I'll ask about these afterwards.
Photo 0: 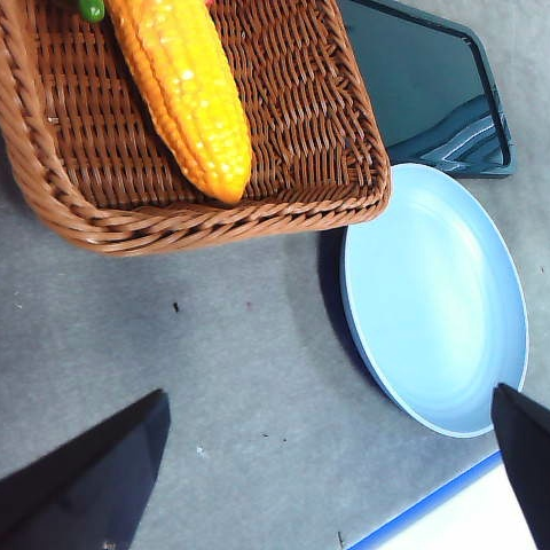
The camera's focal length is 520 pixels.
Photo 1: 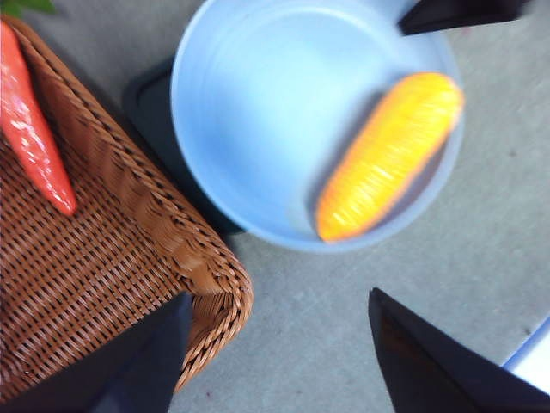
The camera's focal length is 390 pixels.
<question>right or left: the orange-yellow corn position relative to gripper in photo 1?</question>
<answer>right</answer>
